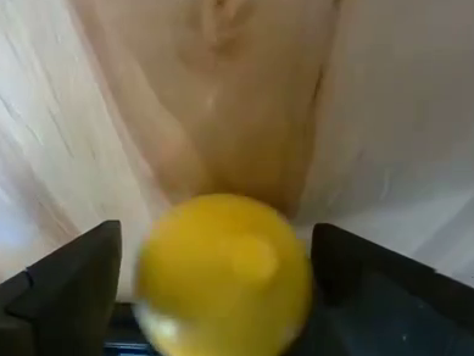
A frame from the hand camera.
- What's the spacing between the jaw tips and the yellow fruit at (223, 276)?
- approx. 31mm
